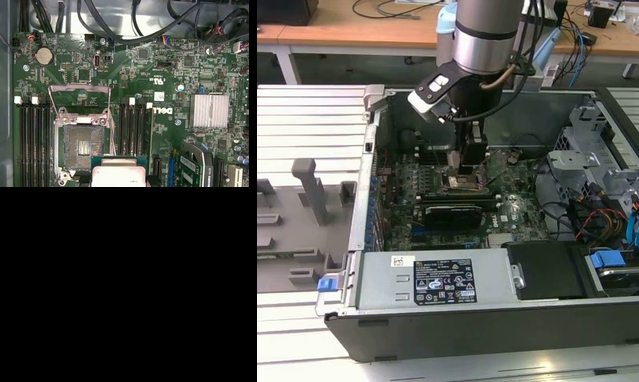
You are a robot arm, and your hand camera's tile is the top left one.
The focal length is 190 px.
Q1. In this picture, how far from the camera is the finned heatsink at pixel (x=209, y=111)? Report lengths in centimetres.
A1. 23.3 cm

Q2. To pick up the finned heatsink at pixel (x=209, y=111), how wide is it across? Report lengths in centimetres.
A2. 4.7 cm

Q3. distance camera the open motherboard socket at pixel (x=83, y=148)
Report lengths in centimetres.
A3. 23.8 cm

